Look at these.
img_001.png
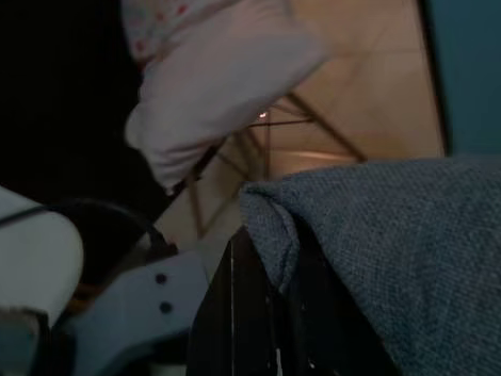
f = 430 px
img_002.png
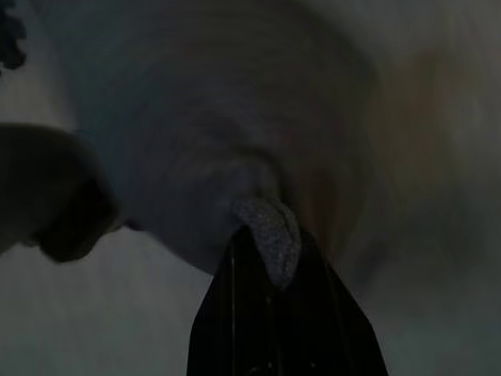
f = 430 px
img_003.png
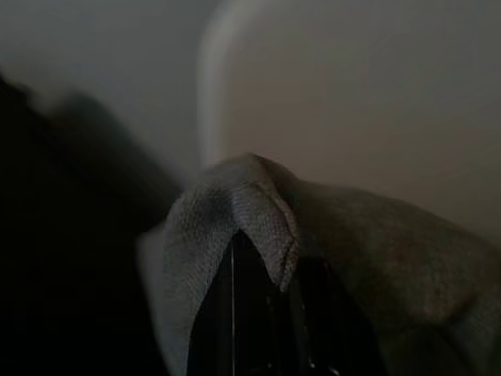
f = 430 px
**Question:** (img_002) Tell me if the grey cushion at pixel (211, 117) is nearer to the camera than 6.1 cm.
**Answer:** No.

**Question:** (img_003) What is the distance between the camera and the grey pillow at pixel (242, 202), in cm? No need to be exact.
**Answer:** About 10 cm.

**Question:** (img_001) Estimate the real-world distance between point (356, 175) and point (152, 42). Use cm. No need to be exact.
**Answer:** Roughly 89 cm.

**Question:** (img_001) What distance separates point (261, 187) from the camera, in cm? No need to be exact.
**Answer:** Roughly 10 cm.

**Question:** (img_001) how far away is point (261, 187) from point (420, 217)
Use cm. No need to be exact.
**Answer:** Somewhere around 4 cm.

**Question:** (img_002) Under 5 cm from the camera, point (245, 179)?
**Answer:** No.

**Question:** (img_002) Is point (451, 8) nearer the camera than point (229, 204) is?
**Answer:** No.

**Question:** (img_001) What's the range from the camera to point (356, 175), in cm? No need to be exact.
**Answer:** Roughly 9 cm from the viewpoint.

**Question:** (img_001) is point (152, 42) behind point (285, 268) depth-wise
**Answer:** Yes.

